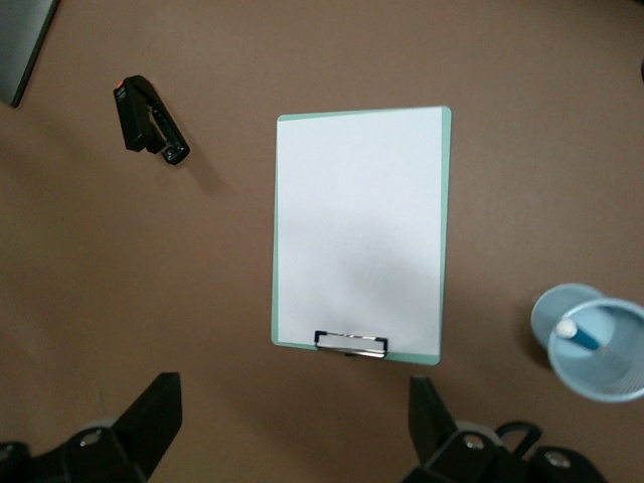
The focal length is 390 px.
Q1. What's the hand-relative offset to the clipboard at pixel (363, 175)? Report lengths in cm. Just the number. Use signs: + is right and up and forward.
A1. (6.3, 10.6, 33.8)

